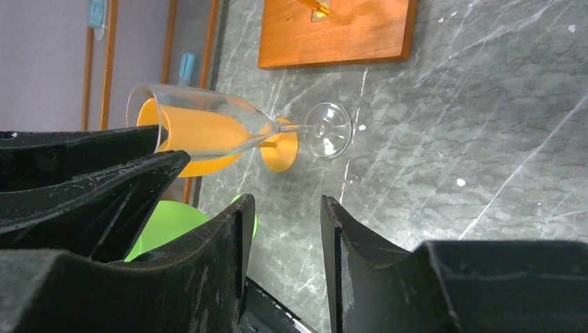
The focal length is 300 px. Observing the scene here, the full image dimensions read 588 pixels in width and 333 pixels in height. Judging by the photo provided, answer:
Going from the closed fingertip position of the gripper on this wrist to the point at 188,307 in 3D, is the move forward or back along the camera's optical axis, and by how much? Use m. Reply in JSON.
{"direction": "back", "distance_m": 0.089}

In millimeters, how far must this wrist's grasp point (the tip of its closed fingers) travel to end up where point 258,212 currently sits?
308

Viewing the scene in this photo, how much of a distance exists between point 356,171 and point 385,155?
0.125 feet

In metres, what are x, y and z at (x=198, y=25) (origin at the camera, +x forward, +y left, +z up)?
(0.552, 0.186, 0.258)

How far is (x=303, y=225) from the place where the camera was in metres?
0.384

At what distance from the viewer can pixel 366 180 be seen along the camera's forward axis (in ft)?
1.049

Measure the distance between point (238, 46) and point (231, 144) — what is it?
289 millimetres

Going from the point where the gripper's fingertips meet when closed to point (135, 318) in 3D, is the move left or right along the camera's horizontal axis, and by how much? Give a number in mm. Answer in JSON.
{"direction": "left", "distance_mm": 20}

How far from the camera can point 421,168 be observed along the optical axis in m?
0.279

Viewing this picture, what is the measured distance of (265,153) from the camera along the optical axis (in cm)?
42.7

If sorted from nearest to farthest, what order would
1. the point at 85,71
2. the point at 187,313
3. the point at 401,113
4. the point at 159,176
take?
the point at 187,313
the point at 159,176
the point at 401,113
the point at 85,71

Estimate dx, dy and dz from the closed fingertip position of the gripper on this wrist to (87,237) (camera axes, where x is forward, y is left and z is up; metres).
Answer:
(0.008, 0.107, -0.020)

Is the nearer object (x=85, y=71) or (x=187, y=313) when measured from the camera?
(x=187, y=313)

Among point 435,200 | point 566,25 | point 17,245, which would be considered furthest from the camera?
point 435,200

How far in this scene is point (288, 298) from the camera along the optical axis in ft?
1.324

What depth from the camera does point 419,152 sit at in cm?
28.1

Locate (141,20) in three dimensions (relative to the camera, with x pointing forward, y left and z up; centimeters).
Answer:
(58.6, 31.0, 28.4)

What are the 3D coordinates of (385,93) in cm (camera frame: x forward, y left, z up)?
(30.5, -8.7, 7.3)

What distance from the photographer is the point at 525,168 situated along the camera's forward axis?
22.5cm

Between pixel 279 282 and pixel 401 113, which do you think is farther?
pixel 279 282

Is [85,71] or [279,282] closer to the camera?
[279,282]

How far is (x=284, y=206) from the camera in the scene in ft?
1.336

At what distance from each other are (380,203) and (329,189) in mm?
67

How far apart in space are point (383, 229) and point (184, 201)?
39.5 cm

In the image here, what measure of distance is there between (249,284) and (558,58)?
0.446 metres

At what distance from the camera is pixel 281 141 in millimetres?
403
